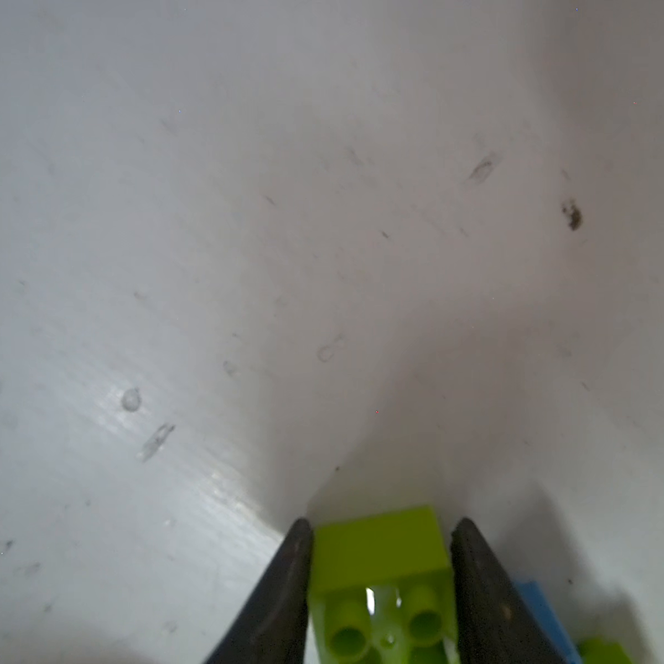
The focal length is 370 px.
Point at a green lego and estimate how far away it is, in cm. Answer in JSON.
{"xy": [380, 575], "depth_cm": 7.9}
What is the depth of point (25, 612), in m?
0.09
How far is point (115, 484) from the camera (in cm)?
8.8
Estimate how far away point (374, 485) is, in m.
0.10
